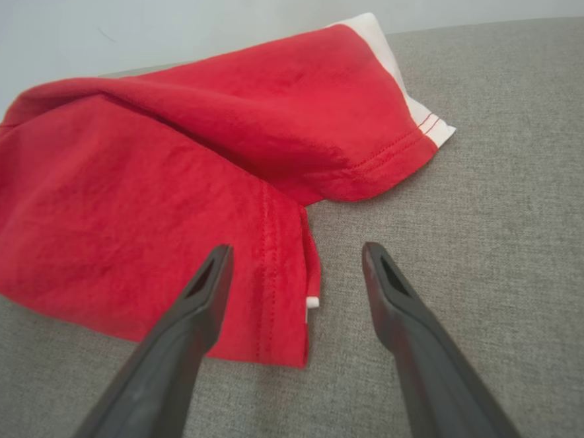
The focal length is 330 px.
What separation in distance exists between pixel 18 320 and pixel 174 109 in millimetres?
152

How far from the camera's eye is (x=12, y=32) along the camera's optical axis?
2.288 feet

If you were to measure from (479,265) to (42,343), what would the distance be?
219 mm

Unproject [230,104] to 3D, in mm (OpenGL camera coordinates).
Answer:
(-29, 54, -159)

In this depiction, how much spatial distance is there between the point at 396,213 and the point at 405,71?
0.490 feet

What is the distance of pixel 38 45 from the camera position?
69.9 cm

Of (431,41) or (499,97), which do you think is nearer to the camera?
(499,97)

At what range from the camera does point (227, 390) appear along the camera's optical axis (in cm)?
12.3

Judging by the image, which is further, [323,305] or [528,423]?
[323,305]

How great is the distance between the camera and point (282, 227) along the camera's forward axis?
154mm

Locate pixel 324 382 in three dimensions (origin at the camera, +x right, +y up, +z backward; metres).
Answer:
(0.012, -0.061, -0.115)

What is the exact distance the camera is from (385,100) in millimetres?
169

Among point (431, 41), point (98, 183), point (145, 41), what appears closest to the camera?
point (98, 183)

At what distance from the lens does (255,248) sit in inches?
5.78

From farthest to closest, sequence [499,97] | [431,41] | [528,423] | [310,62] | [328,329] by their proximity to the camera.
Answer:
1. [431,41]
2. [499,97]
3. [310,62]
4. [328,329]
5. [528,423]

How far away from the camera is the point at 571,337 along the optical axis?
0.101m

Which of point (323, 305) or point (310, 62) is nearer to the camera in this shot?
point (323, 305)

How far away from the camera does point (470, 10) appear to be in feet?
1.393

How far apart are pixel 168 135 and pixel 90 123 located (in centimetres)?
3.5

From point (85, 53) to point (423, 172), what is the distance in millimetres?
764

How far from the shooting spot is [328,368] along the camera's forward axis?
4.63 inches

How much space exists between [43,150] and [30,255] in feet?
0.174

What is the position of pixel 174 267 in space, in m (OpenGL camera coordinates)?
(-0.054, -0.022, -0.150)
